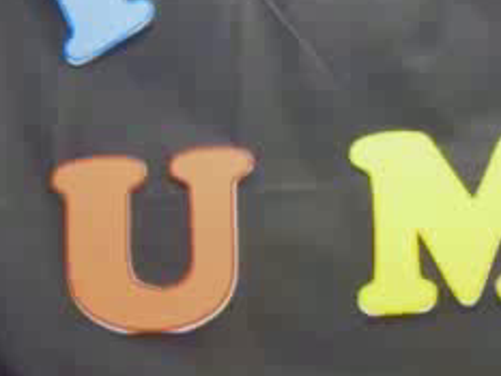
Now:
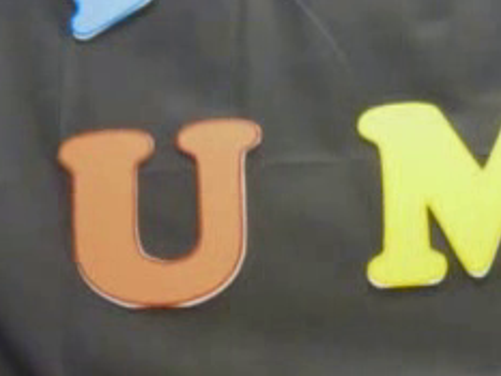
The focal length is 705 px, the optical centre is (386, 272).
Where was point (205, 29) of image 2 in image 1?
[198, 55]
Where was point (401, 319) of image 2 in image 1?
[391, 346]
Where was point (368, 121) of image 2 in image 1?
[360, 149]
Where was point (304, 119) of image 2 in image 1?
[296, 146]
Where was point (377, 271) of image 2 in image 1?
[367, 299]
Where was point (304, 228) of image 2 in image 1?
[295, 256]
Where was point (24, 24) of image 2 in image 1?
[19, 49]
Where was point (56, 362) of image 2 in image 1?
out of view
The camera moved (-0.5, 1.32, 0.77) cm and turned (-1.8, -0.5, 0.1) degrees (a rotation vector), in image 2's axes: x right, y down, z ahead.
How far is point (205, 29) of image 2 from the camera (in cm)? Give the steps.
Match in image 1: (198, 55)
Lens distortion: too large to triangulate
Estimated depth ≈ 102.2 cm
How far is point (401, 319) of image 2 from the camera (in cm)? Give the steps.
Match in image 1: (391, 346)
Lens distortion: too large to triangulate
Estimated depth ≈ 100.8 cm
